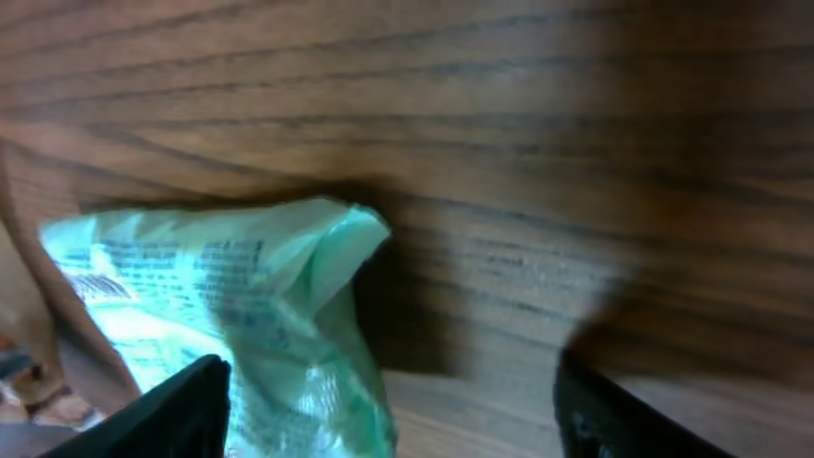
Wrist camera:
Query: to point at the green packet seen at [221, 281] how must the gripper move in left right and up down
I need it in millimetres. A rough figure will do.
Result: 40 millimeters left and 23 millimeters up
Query: What's the camera depth reading for the green packet seen at [221, 281] in millimetres? A rough figure will do.
Result: 90 millimeters
